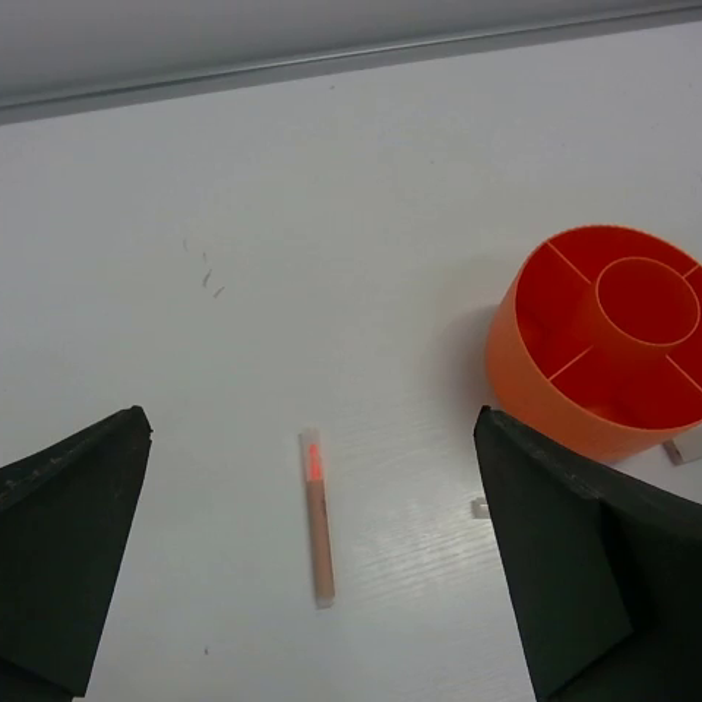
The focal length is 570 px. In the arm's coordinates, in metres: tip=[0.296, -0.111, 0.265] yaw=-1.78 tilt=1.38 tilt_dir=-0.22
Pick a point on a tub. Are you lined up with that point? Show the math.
Tub: pixel (623, 341)
Where the gripper would land if lowered straight down: (307, 573)
Gap right in the picture ≈ 0.182 m
Gap up in the picture ≈ 0.108 m
Picture right, in the arm's axes = (cos(yaw), sin(yaw)) = (cos(-1.78), sin(-1.78)) = (-0.208, -0.978)
Picture up, in the arm's axes = (-sin(yaw), cos(yaw)) = (0.978, -0.208)
Move = gap right × picture right + gap up × picture up = 0.182 × (-0.208, -0.978) + 0.108 × (0.978, -0.208) = (0.068, -0.200) m
New position = tip + move = (0.296, -0.111) + (0.068, -0.200) = (0.364, -0.311) m
Distance to move = √(0.068² + (-0.200)²) = 0.211 m
Lined up (within 0.02 m)? 0.211 ≥ 0.02, so no
